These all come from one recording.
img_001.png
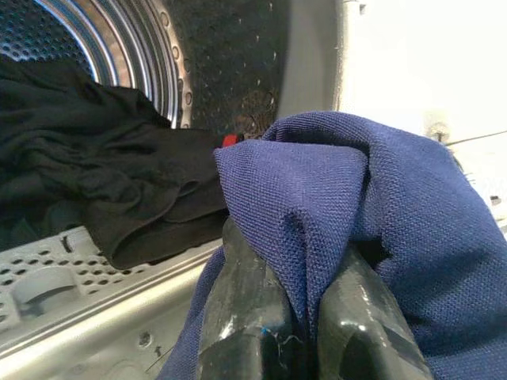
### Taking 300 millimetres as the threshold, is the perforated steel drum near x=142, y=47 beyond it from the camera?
yes

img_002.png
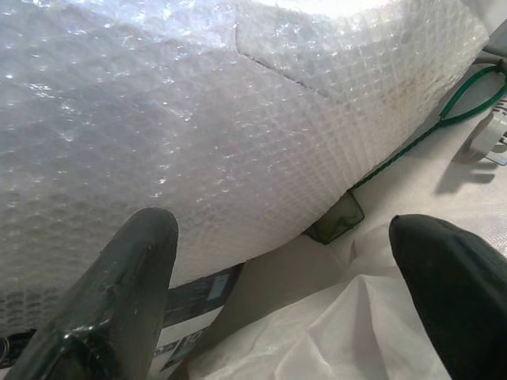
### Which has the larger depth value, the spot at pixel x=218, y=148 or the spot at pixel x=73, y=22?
the spot at pixel x=218, y=148

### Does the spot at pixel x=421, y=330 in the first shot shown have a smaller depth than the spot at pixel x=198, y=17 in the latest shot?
yes

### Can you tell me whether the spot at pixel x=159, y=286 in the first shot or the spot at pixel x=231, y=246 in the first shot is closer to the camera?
the spot at pixel x=231, y=246 in the first shot

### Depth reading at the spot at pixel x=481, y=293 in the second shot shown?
63 millimetres

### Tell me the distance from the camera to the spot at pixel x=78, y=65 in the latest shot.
108 millimetres

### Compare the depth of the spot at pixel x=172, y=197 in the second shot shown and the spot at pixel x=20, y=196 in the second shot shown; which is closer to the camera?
the spot at pixel x=20, y=196 in the second shot shown

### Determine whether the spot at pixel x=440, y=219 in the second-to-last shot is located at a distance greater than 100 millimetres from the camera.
no

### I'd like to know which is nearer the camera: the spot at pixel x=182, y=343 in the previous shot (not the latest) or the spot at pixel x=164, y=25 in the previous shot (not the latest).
the spot at pixel x=182, y=343 in the previous shot (not the latest)

